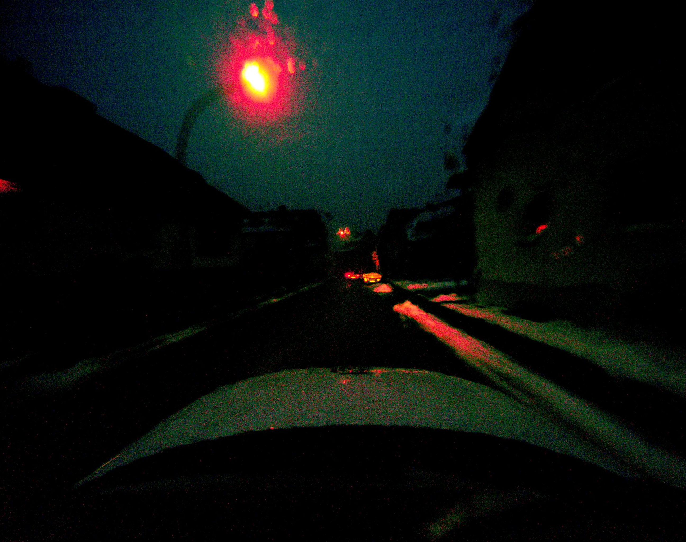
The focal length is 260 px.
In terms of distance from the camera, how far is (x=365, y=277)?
24.8 meters

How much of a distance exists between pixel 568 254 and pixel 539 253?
2.45ft

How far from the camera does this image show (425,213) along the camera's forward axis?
29.9 meters

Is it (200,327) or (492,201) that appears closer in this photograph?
(200,327)

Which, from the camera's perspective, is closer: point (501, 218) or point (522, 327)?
point (522, 327)

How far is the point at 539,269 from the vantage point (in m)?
6.77

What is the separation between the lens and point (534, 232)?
7.08 metres

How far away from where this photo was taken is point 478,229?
8986 millimetres

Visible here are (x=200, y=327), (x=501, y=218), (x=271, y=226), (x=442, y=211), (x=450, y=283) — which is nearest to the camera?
(x=200, y=327)

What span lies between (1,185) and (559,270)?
14.6 m

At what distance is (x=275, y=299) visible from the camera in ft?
40.9

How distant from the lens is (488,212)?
332 inches

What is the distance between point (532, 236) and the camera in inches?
278

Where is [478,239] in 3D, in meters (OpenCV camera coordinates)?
(4.58, -1.04, 9.01)

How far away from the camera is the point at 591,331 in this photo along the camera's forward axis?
16.2 ft

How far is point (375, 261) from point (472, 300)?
38.5m

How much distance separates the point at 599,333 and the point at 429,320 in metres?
3.25

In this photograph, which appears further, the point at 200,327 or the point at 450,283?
the point at 450,283

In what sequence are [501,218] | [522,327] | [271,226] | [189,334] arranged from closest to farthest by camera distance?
[522,327]
[189,334]
[501,218]
[271,226]

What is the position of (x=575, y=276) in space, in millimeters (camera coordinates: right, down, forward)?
(5211, 163, 5866)

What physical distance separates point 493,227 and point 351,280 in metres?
25.9

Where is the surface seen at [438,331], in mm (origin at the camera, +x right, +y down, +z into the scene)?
(2066, 1392, 5855)

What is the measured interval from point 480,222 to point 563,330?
4.77 m
